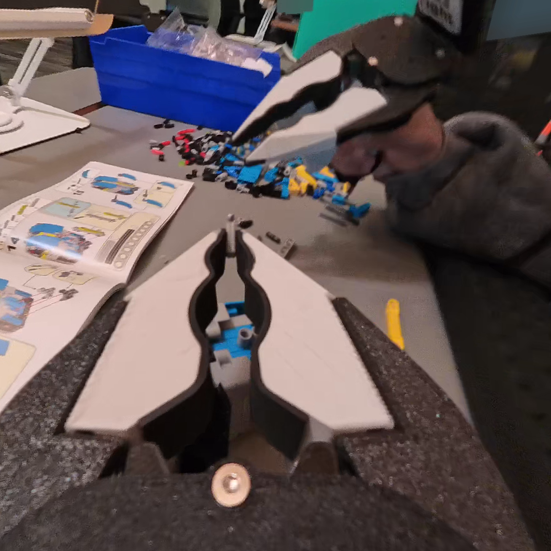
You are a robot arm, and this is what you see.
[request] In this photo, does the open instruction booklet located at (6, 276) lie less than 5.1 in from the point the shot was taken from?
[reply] no
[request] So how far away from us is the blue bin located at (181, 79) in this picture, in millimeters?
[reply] 501 mm, roughly.
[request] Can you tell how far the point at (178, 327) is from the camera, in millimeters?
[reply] 83 mm or so.
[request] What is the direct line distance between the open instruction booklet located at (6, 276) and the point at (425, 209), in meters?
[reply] Straight line: 0.353 m.
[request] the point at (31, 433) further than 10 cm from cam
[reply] no
